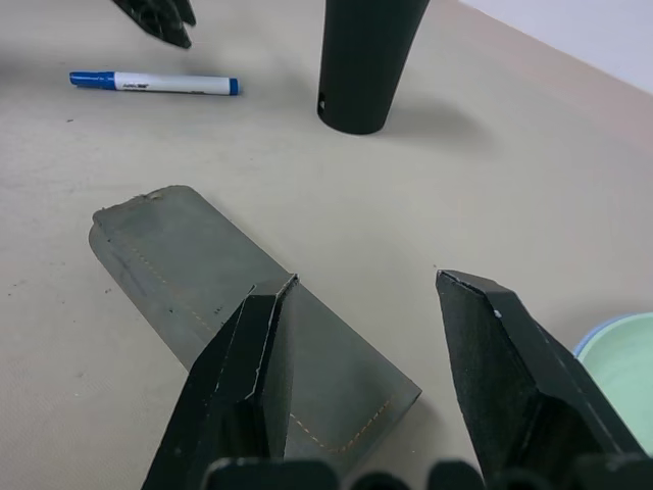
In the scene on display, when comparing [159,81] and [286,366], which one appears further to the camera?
[159,81]

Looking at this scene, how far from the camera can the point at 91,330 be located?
179 millimetres

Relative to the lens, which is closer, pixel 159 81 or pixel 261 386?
pixel 261 386

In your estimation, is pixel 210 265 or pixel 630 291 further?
pixel 630 291

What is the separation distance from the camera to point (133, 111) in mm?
289

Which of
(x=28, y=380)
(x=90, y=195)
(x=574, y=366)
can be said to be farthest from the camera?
(x=90, y=195)

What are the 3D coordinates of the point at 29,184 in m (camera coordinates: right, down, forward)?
(-0.171, -0.036, 0.231)

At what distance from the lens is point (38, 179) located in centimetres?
23.5

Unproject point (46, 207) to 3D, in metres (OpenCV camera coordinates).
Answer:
(-0.155, -0.021, 0.223)

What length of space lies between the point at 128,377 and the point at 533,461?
0.16 meters

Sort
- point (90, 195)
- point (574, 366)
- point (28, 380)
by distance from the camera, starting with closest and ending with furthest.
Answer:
1. point (574, 366)
2. point (28, 380)
3. point (90, 195)

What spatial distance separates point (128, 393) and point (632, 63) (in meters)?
0.60

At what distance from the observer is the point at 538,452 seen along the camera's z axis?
0.06m

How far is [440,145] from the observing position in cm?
31.9

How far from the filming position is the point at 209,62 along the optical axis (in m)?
0.35

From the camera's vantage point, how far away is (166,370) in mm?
172

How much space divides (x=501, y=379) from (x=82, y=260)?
205 millimetres

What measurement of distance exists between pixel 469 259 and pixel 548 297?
0.155ft

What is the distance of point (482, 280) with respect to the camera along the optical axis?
92mm

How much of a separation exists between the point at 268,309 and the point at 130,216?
142 mm

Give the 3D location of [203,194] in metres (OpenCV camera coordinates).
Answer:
(-0.072, -0.031, 0.243)

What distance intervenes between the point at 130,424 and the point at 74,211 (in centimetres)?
13.0

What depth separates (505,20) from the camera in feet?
1.80
